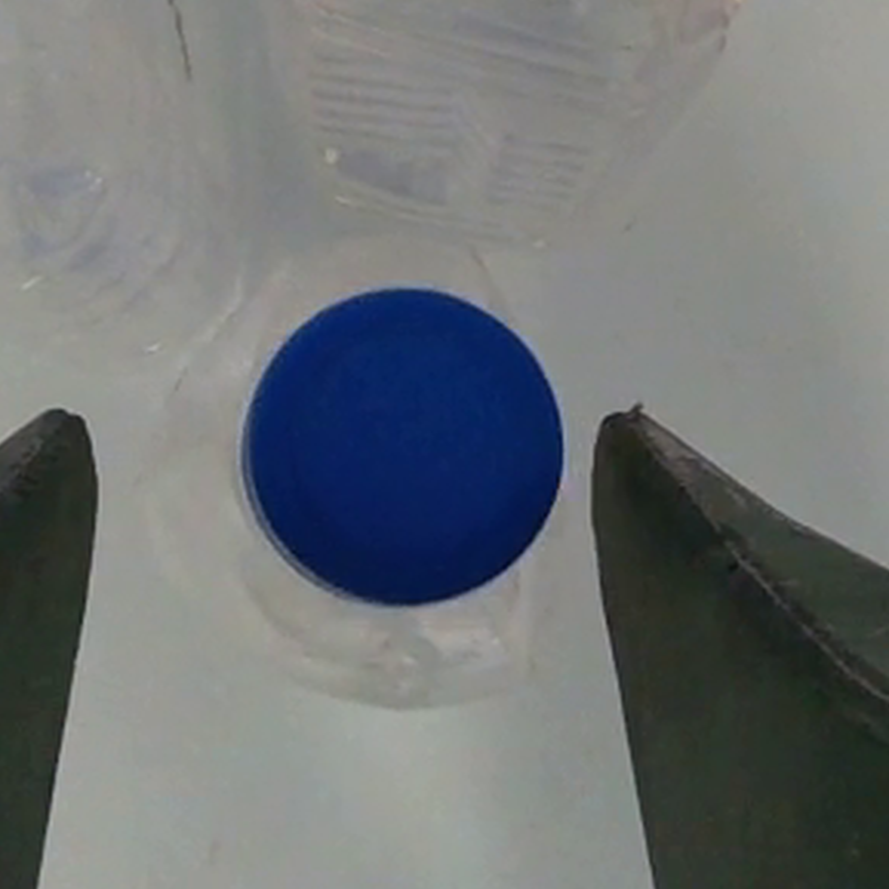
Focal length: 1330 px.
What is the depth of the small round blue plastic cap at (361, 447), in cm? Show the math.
True span ≈ 2.9 cm
Endpoints: (244, 447), (561, 447)
Apparent span = 561 - 244 = 317 px
Distance = focal length · true span / apparent span = 1330 · 2.9 / 317 = 12.2 cm
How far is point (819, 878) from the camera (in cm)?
7.7
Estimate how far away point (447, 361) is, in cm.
12.3
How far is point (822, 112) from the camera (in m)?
0.364
